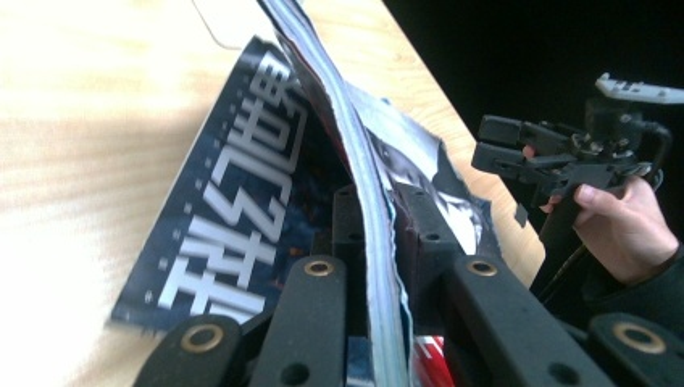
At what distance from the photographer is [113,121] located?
203 millimetres

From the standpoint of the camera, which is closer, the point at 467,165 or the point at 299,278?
the point at 299,278

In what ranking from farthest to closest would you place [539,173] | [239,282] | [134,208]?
[539,173]
[134,208]
[239,282]

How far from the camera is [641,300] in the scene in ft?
1.002

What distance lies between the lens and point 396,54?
1.673 feet

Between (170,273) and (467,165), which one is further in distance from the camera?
(467,165)

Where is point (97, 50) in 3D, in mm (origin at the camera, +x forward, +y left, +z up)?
(218, 154, 90)

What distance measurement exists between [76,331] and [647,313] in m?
0.413

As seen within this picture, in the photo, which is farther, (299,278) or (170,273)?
(170,273)

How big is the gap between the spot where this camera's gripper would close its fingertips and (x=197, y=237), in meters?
0.081

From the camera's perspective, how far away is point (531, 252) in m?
0.490

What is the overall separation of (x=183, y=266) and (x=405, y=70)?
0.446 m

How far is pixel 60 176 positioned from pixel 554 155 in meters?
0.381

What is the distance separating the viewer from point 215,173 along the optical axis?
16.9 cm

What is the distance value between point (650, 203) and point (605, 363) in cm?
33.2

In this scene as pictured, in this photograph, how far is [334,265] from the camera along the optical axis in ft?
0.247

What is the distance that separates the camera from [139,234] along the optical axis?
0.185 metres

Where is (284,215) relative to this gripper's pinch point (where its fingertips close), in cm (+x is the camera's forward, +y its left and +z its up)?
(6.8, 3.9, -0.4)

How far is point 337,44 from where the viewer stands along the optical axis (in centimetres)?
41.3

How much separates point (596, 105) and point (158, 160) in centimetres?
34.0

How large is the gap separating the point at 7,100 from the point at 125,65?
0.222 feet

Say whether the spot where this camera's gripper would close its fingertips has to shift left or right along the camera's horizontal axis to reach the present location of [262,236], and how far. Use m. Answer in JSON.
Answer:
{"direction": "left", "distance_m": 0.048}

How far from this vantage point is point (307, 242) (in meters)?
0.181

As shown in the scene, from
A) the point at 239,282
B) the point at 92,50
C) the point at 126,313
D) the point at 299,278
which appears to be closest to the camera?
the point at 299,278

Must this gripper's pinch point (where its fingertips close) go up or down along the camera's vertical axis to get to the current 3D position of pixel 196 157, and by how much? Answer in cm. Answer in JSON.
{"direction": "up", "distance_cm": 2.5}

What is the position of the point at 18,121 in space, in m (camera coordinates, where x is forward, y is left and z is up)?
(0.174, 0.162, 0.036)

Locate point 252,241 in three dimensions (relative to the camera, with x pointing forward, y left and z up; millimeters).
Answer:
(164, 42, -22)
